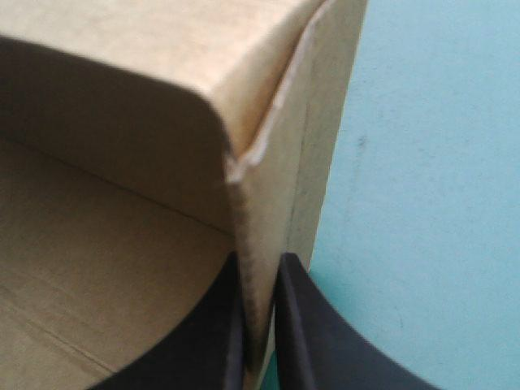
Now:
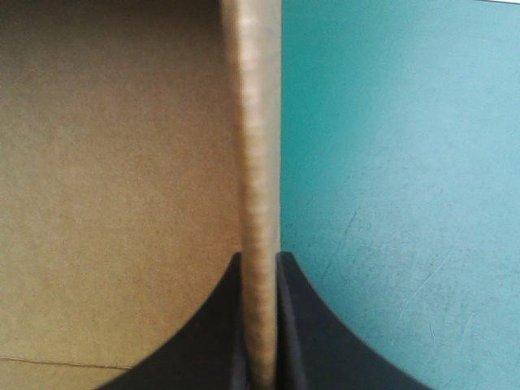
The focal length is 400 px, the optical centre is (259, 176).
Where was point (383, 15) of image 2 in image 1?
out of view
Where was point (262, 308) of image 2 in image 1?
moved
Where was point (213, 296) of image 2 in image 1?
on the gripper
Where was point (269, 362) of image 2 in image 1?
moved
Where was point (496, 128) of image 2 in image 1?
out of view
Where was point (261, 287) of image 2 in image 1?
moved
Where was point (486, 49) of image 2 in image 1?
out of view
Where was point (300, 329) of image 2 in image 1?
on the gripper
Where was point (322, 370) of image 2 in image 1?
on the gripper
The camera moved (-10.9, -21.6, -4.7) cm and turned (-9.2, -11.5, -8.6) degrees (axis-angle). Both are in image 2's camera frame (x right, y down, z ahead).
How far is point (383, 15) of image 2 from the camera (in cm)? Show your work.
In image 1: out of view, so can't triangulate
Depth ~ 49.1 cm
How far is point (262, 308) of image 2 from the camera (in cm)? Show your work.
In image 1: it moved, so can't triangulate
Depth ~ 8.4 cm
